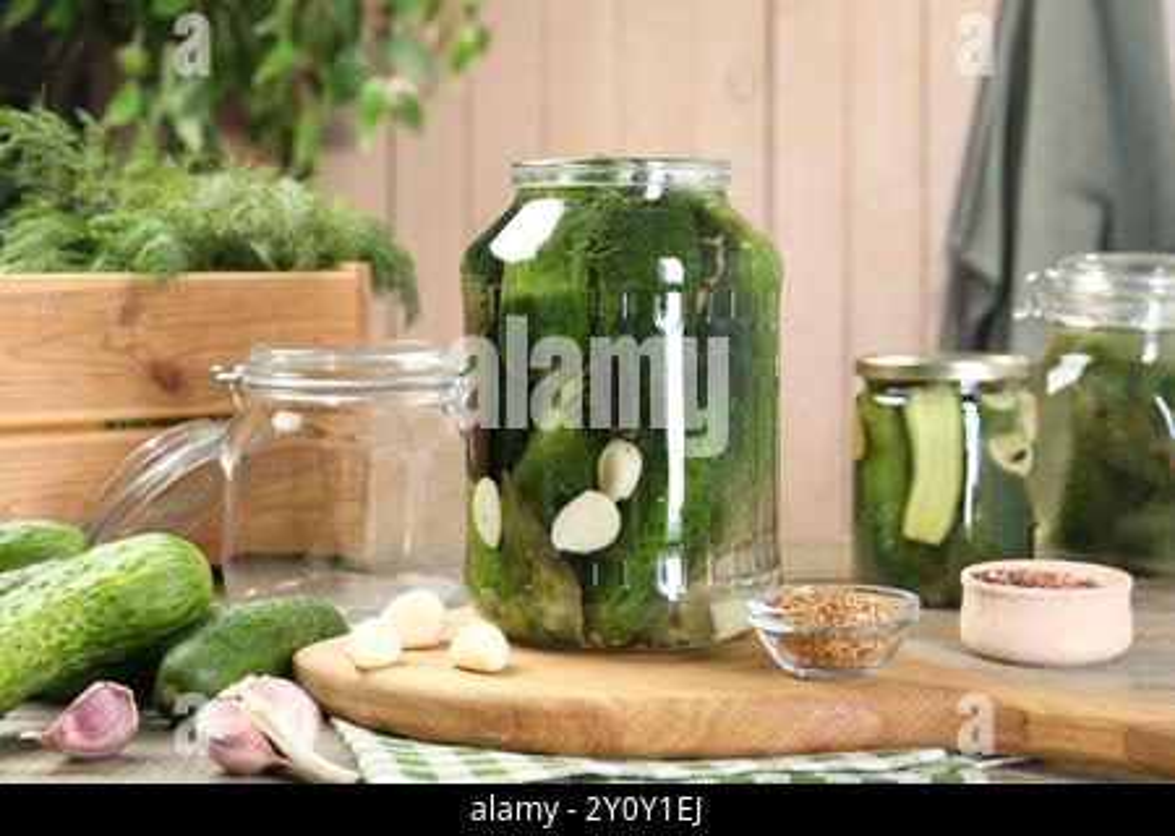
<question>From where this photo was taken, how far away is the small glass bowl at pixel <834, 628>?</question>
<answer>Close to 4.4 ft.</answer>
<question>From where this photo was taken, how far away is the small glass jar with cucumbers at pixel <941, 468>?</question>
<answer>Close to 5.1 ft.</answer>
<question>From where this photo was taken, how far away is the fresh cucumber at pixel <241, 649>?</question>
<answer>Close to 4.5 ft.</answer>
